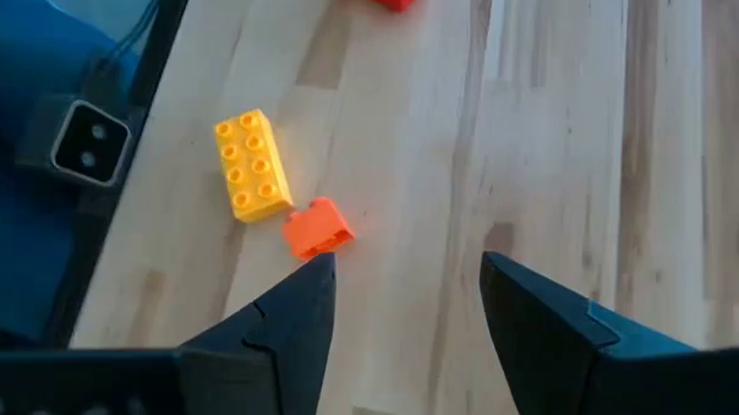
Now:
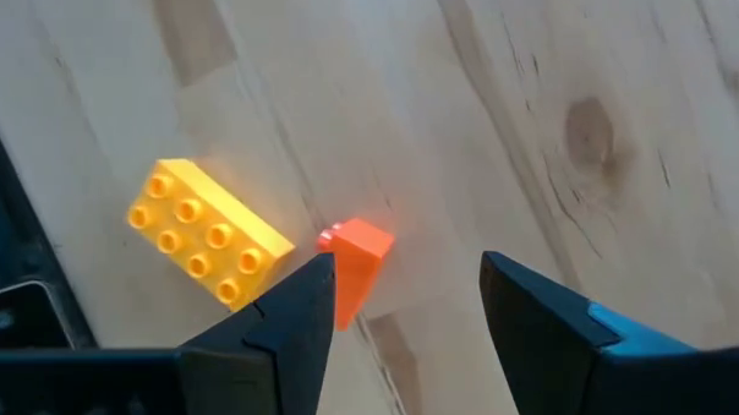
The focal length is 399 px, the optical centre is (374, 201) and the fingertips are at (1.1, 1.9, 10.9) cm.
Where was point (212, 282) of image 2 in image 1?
[236, 188]
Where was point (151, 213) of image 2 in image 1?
[232, 130]
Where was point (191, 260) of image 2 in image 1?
[234, 169]
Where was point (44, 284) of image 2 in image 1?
[129, 131]
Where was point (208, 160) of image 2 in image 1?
[278, 128]
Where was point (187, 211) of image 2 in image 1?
[254, 142]
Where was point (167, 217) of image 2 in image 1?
[240, 138]
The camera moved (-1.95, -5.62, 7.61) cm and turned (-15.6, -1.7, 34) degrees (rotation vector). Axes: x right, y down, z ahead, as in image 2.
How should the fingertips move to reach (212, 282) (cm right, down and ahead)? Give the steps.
In image 1: (236, 188)
Lens distortion: small
With the camera's turn undone = (236, 188) rotated by (15.6, 1.7, -34) degrees = (231, 162)
Shift in y = 162 - 282 = -120 px
Pixels from centre = 162 - 201 = -39 px
Depth = (focal length * move down - pixels from centre * move ahead) / shift = (399 * (-5.62) - (-39) * 7.61) / (-120) = (-2242.38 - (-296.79)) / (-120) = -1945.59 / (-120) = 16.2 cm
Right of the camera = (x - centre x) * depth / focal length = (212 - 374) * 16.2 / 399 = -6.6 cm
Down from the camera = (y - centre y) * depth / focal length = (282 - 201) * 16.2 / 399 = 3.3 cm
From the fingertips = (right, down, depth) - fingertips = (-6.6, 3.3, 16.2) - (1.1, 1.9, 10.9) = (-7.7, 1.4, 5.3) cm
Between the fingers? no
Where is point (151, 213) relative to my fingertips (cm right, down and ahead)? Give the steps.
In image 1: (232, 130)
Lens distortion: small
With the camera's turn undone = (232, 130) rotated by (15.6, 1.7, -34) degrees = (189, 114)
Shift in y = 114 - 213 = -99 px
Pixels from centre = 114 - 201 = -87 px
Depth = (focal length * move down - pixels from centre * move ahead) / shift = (399 * (-5.62) - (-87) * 7.61) / (-99) = (-2242.38 - (-662.07)) / (-99) = -1580.31 / (-99) = 16.0 cm
Right of the camera: about -9.1 cm
Down from the camera: about 0.5 cm
From the fingertips = (right, down, depth) - fingertips = (-9.1, 0.5, 16.0) - (1.1, 1.9, 10.9) = (-10.2, -1.4, 5.1) cm
Between the fingers? no
